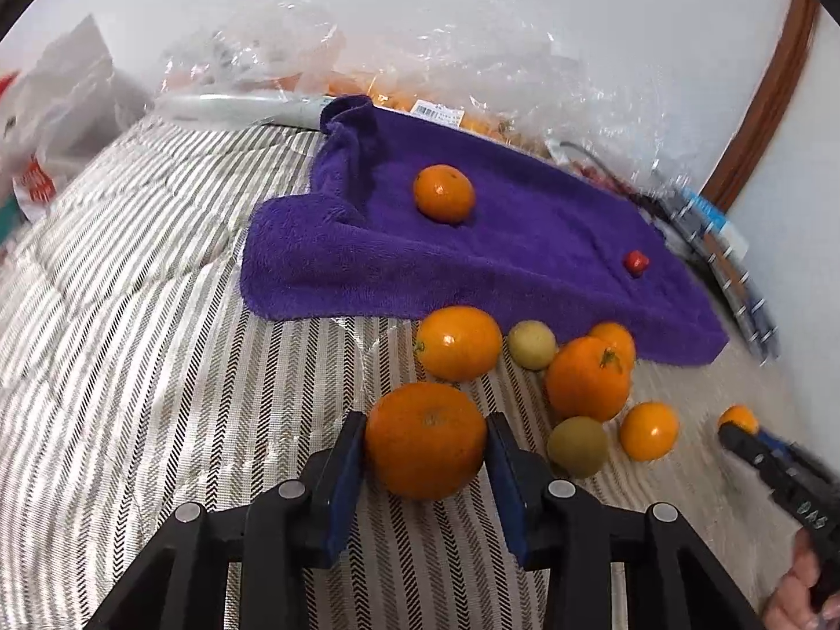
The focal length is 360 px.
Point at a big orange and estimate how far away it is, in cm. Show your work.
Pixel: (426, 432)
Endpoints: (366, 432), (484, 450)
Size in the image = √((484 − 366)² + (450 − 432)²) = 119 px
Real size ≈ 3.7 cm
Distance = focal length × real size ÷ size in the image = 360 × 3.7 ÷ 119 = 11.2 cm
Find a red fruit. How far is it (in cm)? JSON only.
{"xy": [635, 262], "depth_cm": 27.7}
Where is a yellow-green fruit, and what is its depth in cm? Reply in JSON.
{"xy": [577, 445], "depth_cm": 12.9}
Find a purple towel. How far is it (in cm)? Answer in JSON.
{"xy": [541, 246], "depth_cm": 25.4}
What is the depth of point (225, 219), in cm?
17.7
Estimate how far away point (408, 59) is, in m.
0.345
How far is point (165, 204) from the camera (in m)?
0.169
